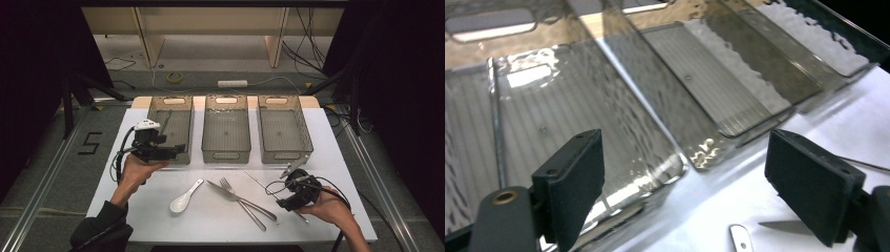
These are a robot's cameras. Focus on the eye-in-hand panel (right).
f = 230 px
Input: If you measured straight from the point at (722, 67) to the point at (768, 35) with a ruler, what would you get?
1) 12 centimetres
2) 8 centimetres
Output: 2)
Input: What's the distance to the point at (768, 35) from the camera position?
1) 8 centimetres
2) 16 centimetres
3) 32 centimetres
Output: 3)
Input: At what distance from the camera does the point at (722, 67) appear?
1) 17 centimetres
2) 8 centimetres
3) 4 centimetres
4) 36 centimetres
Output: 4)
